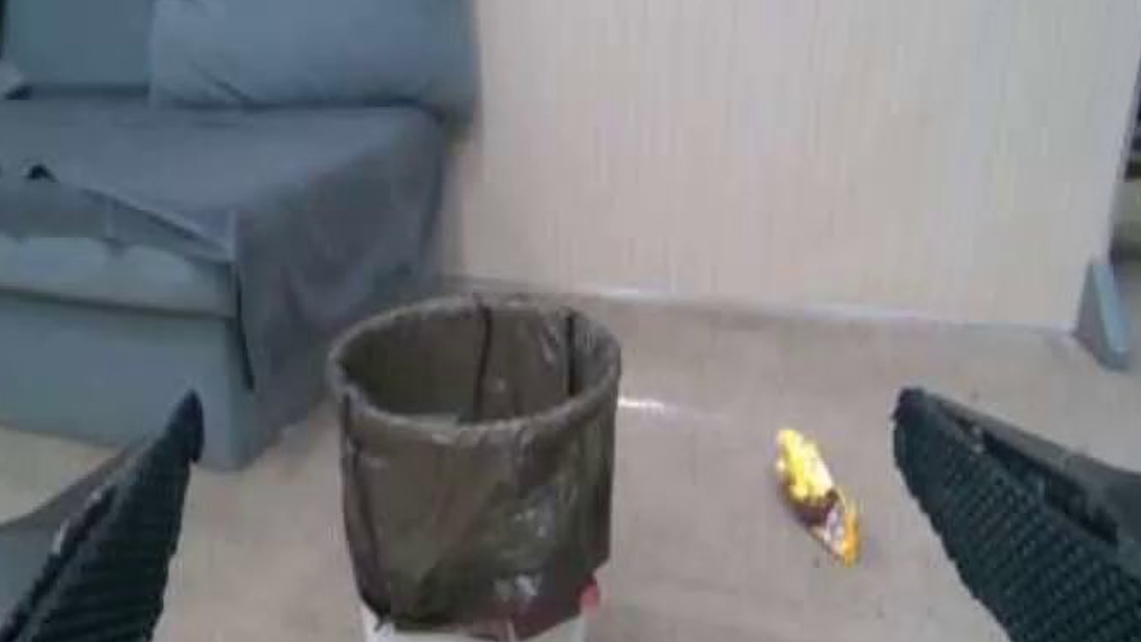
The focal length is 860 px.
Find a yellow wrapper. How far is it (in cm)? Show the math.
Location: (814, 494)
Edge pixels: (776, 435), (858, 558)
Span in pixels = sqrt((858 - 776)^2 + (558 - 435)^2) = 148 px
Physical span: about 17.5 cm
Depth = focal length * physical span / span in pixels = 860 * 17.5 / 148 = 101.7 cm
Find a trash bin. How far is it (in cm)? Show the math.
Location: (487, 610)
Edge pixels: (346, 535), (608, 535)
Span in pixels = 608 - 346 = 262 px
Physical span: about 21.1 cm
Depth = focal length * physical span / span in pixels = 860 * 21.1 / 262 = 69.3 cm
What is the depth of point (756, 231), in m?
1.673
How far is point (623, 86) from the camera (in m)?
1.662
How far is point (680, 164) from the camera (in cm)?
167.7
